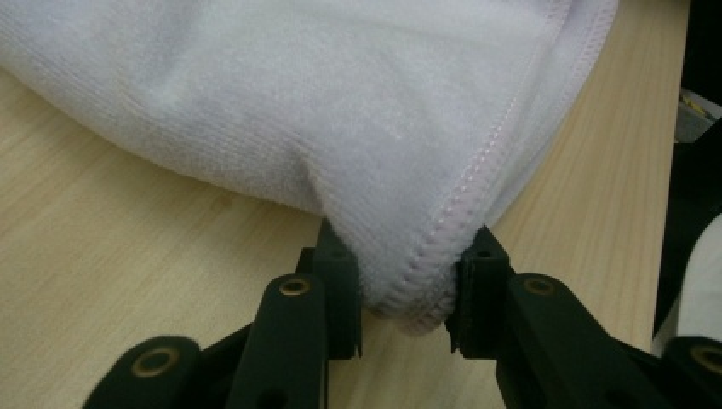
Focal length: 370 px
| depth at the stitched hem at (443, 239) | 3 inches |
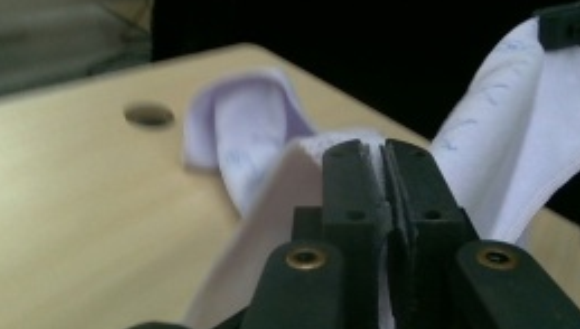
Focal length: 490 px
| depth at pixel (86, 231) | 15 inches |
